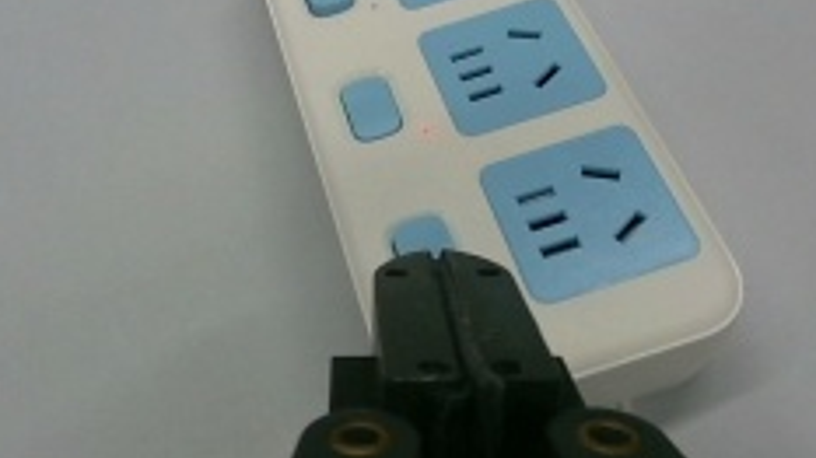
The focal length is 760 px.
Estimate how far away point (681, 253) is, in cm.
14.5
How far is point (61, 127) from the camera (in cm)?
22.4
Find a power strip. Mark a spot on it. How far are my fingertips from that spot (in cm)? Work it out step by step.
Where the fingertips would meet: pixel (439, 313), depth ≈ 11.4 cm
Power strip: pixel (492, 155), depth ≈ 16.2 cm
Forward = object depth − fingertip depth = 16.2 − 11.4 = 4.8 cm
Right of the fingertips ≈ 1.5 cm
Down from the fingertips ≈ -3.0 cm
Total distance = √(forward² + right² + down²) = √(4.8² + 1.5² + (-3.0)²) = 5.9 cm
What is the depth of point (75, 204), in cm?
21.0
